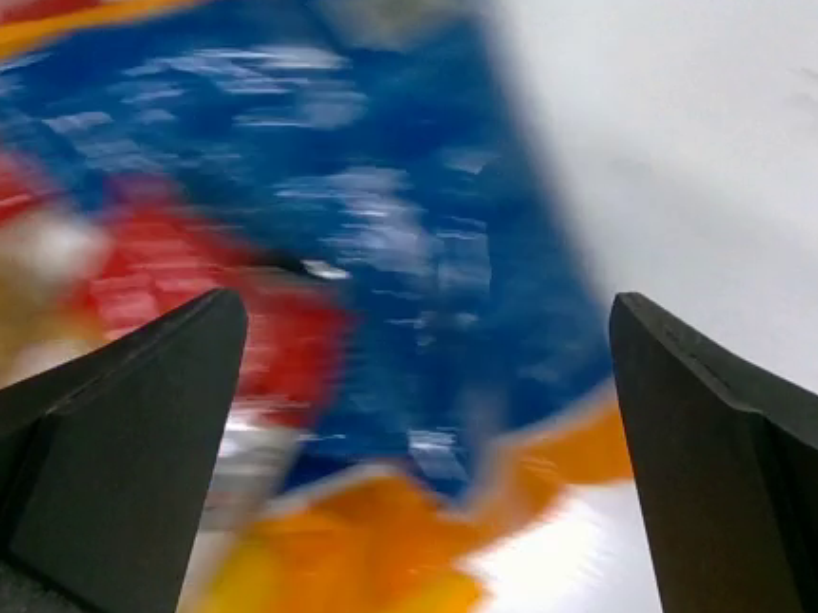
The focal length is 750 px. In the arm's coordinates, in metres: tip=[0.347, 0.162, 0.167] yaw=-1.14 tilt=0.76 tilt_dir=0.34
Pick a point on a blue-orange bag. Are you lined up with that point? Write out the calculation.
Blue-orange bag: pixel (399, 162)
Going straight down, the gripper lands at: (411, 238)
Offset right in the image ≈ -0.004 m
Offset up in the image ≈ 0.025 m
Image right, in the arm's axes = (cos(yaw), sin(yaw)) = (cos(-1.14), sin(-1.14)) = (0.418, -0.909)
Image up, in the arm's axes = (-sin(yaw), cos(yaw)) = (0.909, 0.418)
Move = offset right × image right + offset up × image up = -0.004 × (0.418, -0.909) + 0.025 × (0.909, 0.418) = (0.021, 0.014) m
New position = tip + move = (0.347, 0.162) + (0.021, 0.014) = (0.368, 0.176) m
Distance to move = √(0.021² + 0.014²) = 0.025 m
Lined up (within 0.02 m)? 0.025 ≥ 0.02, so no
